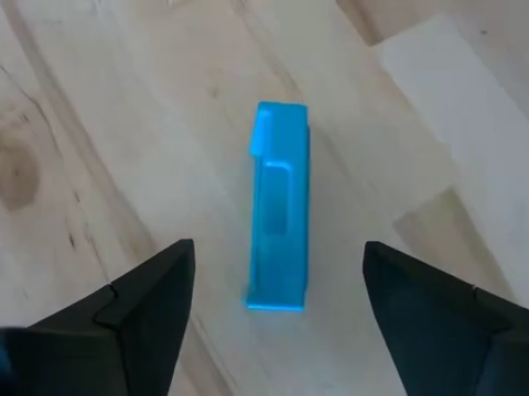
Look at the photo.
Question: Planning a pinch grasp on the small teal block at x=278, y=209: how wide is it?
Answer: 0.016 m

Question: What is the real-world size of the small teal block at x=278, y=209 at its longest?
Answer: 0.061 m

Question: The small teal block at x=278, y=209 — depth?
Answer: 0.103 m

